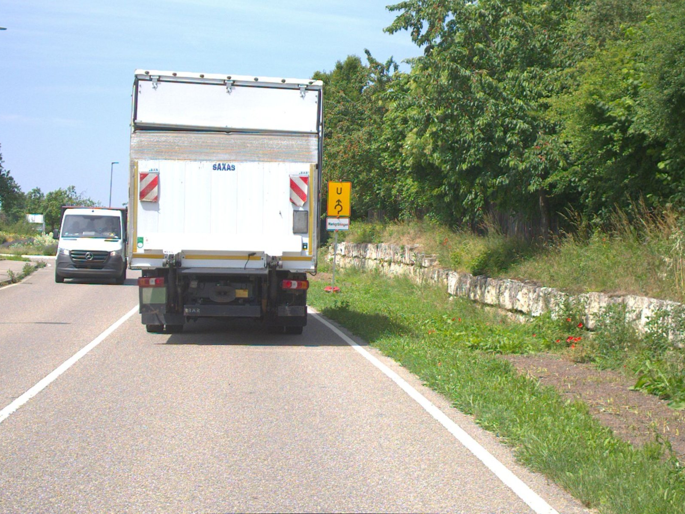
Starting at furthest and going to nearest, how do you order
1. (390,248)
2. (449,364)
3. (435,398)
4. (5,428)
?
1. (390,248)
2. (449,364)
3. (435,398)
4. (5,428)

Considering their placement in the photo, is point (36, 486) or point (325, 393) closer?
point (36, 486)

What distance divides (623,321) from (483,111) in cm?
1058

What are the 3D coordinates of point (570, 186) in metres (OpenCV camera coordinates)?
(4.10, -1.25, 26.52)

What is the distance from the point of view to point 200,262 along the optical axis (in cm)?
1929

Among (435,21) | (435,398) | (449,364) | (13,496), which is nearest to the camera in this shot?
(13,496)

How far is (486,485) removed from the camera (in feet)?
29.9

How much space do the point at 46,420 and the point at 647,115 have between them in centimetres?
1329

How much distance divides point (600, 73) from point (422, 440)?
1514 cm

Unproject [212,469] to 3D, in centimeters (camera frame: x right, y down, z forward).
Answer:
(-85, 138, 958)

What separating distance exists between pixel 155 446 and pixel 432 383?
5386 millimetres

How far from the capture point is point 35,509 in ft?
26.6

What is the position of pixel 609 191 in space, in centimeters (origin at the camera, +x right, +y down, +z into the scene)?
(474, -115, 2609)

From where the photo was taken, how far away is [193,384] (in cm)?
1489

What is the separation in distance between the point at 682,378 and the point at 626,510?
7.75 m

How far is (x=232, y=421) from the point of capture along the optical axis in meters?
12.0

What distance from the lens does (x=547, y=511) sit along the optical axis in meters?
8.24

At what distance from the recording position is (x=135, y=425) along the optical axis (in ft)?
38.3

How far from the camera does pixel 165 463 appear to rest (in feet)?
32.2

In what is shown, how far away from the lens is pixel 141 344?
1977 centimetres

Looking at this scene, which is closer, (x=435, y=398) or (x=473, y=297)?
(x=435, y=398)

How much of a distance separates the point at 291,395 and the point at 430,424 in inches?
93.0

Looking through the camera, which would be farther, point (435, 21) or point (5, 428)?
point (435, 21)
